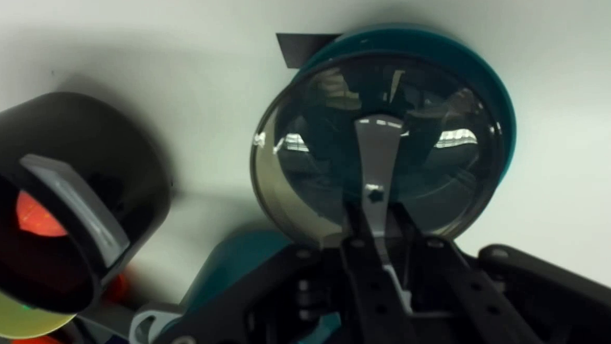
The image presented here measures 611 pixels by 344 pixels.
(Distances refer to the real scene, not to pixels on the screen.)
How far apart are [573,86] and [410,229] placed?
0.366 feet

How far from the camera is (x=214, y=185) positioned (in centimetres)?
25.7

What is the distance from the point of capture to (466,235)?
240 mm

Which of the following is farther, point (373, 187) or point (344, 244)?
point (373, 187)

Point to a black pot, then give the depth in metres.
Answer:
[122,162], 0.207 metres

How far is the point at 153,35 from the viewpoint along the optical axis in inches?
8.14

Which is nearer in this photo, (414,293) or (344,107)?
(414,293)

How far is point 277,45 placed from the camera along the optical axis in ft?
0.642

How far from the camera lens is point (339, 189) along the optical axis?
0.176 meters

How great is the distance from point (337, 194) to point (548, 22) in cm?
11.7

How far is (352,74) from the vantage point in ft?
0.501

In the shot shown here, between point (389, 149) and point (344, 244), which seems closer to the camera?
point (344, 244)

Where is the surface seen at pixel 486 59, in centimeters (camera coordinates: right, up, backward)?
(8.4, 5.2, -18.0)

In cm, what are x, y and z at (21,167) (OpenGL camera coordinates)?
(-12.5, 0.2, -16.7)

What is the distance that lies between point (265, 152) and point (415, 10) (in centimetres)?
9.3

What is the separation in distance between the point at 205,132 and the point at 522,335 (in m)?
0.198

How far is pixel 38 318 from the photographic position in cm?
25.9

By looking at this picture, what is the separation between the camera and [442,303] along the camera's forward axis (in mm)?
102
